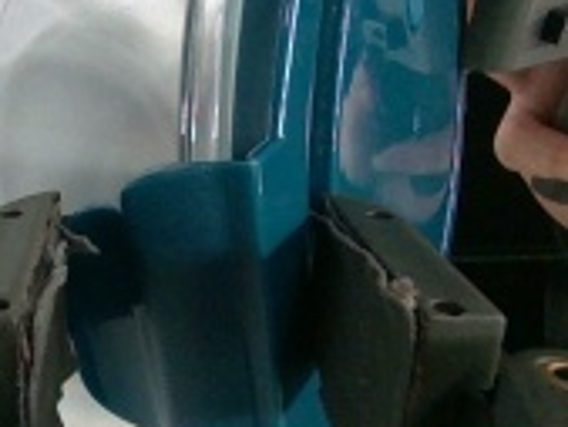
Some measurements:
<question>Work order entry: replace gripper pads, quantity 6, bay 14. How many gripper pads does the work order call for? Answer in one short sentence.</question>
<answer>The work order calls for 6 gripper pads.</answer>
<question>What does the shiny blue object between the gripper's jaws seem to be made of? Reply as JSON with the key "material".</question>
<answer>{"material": "plastic"}</answer>
<question>I'm wondering how far the spot located at <317, 166> is from the spot at <277, 388>. [centimeters] Answer in JSON.</question>
<answer>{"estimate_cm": 3.2}</answer>
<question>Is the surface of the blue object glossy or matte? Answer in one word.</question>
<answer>Glossy</answer>
<question>Length of the straight line joining the spot at <129, 82> and the spot at <492, 38> (centimeters)? Answer in JSON.</question>
<answer>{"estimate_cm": 10.0}</answer>
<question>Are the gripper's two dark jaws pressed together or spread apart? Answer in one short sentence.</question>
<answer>The two jaws are spread apart.</answer>
<question>What's the depth of the spot located at <317, 166> in this frame (centimeters)? Answer in JSON.</question>
<answer>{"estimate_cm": 10.8}</answer>
